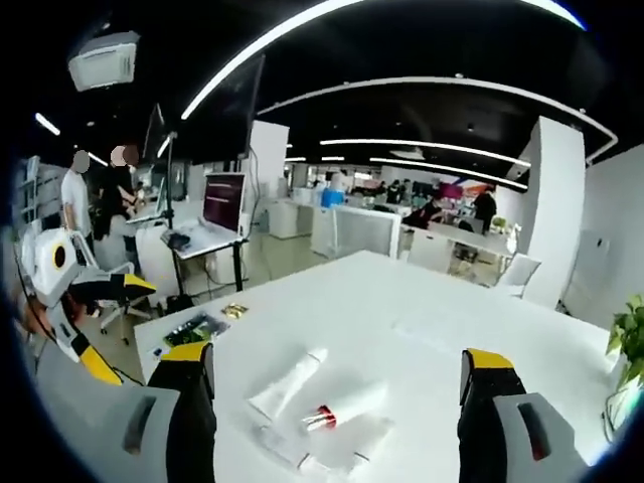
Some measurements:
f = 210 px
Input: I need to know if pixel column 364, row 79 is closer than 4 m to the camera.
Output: Yes
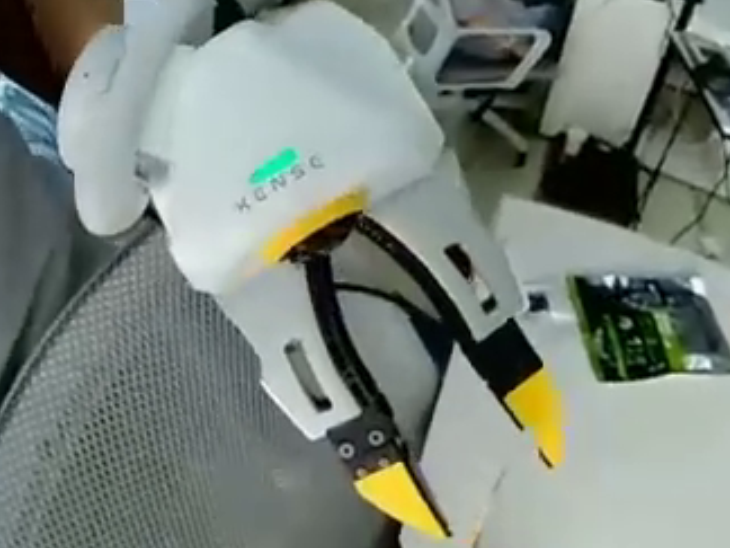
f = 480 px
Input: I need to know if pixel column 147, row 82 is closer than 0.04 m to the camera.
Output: No
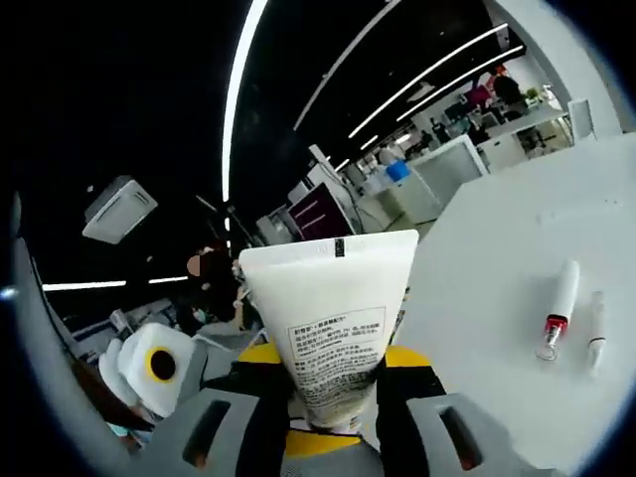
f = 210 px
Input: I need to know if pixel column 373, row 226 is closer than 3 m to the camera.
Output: No
